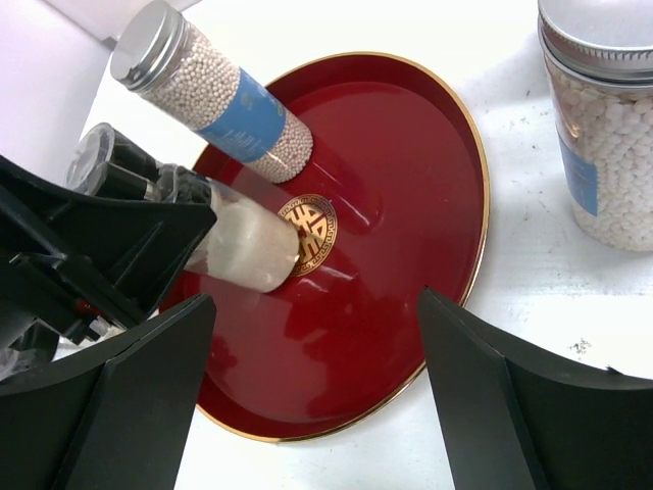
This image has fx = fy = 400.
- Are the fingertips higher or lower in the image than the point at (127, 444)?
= higher
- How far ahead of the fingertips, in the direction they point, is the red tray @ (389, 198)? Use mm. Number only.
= 131
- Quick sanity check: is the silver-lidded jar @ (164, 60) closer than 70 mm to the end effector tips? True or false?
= false
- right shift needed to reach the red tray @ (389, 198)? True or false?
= true
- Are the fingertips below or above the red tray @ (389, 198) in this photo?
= below
